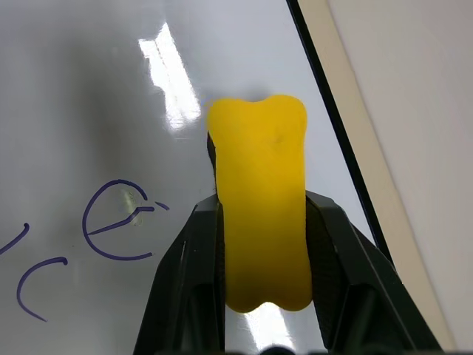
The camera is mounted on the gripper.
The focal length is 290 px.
Q: How about the yellow eraser, does it exceed 4 centimeters across?
A: no
Q: What's the depth of the yellow eraser in this frame? Answer in a sentence.
A: In camera coordinates, the yellow eraser has a depth of 8.8 centimeters.
Q: What is the length of the yellow eraser at its widest or tallest, whichever is longer? Answer in a sentence.
A: Physically, the yellow eraser is about 6.2 centimeters in length.
